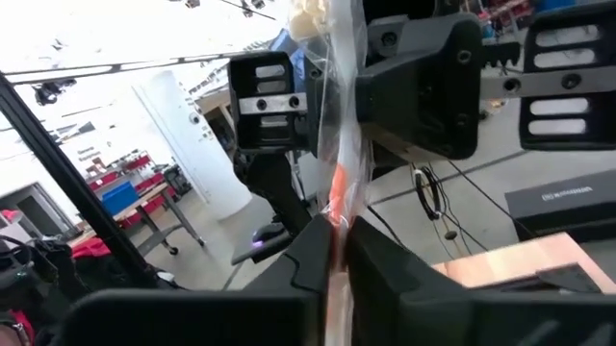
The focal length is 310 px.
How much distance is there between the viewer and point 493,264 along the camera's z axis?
1.941ft

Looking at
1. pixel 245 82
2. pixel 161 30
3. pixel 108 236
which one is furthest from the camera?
pixel 161 30

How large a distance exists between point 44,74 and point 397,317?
4919 mm

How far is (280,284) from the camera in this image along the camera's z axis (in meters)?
0.060

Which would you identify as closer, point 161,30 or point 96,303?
point 96,303

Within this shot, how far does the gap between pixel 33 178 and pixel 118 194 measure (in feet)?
4.233

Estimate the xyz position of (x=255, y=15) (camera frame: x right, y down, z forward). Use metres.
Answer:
(-0.861, -2.575, 5.040)

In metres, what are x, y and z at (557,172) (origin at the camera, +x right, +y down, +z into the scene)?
(1.693, -0.009, 2.093)

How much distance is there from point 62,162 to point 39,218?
169.92 inches

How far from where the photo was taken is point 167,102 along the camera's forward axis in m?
4.352

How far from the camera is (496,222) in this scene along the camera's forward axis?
1.949 meters

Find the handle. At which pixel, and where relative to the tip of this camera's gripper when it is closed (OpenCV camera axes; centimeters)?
[337,213], offset (-0.2, -0.7, -1.7)

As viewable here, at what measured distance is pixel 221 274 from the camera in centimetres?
307.1

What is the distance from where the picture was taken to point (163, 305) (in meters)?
0.035

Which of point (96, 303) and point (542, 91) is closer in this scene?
point (96, 303)

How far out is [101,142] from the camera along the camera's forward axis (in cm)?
458.7

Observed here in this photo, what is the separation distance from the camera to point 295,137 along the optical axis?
0.186 meters

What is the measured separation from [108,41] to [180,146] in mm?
1571
